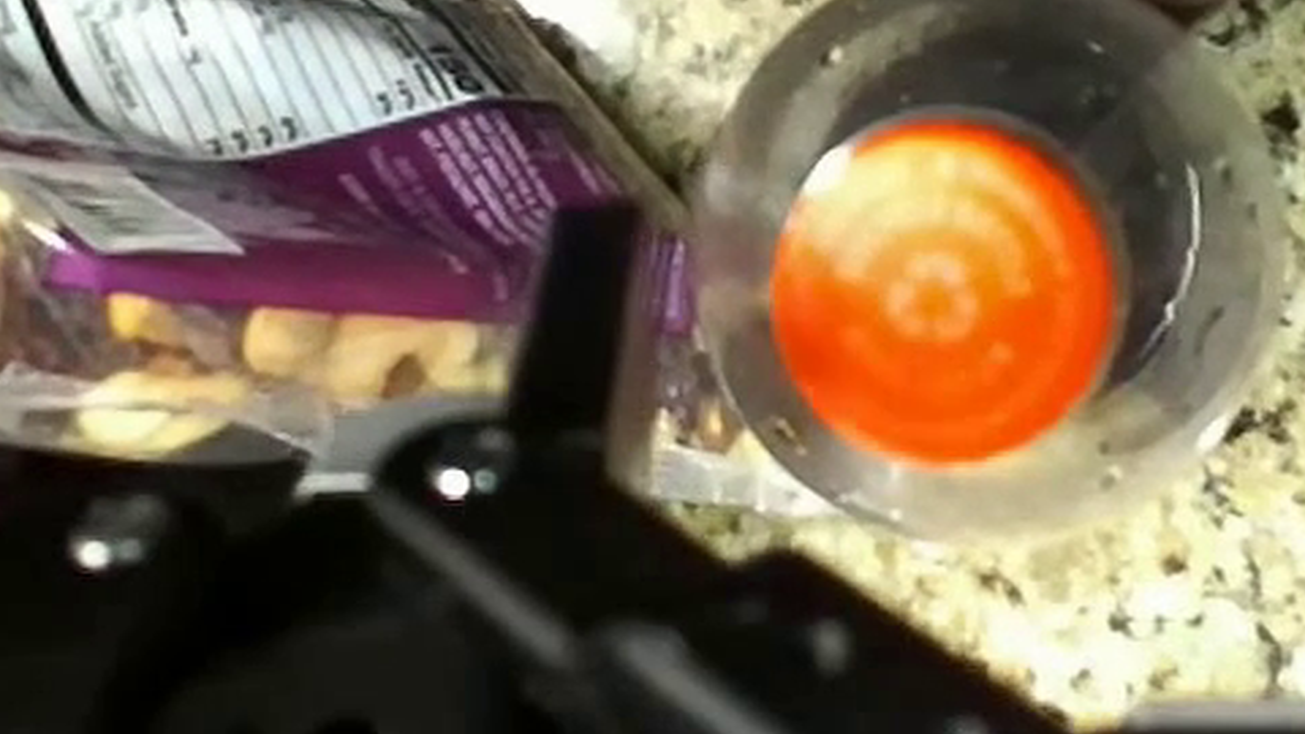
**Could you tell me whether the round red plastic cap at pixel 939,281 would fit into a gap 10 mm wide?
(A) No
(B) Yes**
(A)

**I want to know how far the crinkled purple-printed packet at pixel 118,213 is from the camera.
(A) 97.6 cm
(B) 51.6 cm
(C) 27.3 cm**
(C)

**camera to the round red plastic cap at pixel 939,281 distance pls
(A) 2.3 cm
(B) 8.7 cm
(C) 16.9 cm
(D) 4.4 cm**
(C)

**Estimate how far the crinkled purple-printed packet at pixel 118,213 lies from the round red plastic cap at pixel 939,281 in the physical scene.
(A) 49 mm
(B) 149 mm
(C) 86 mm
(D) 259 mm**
(B)

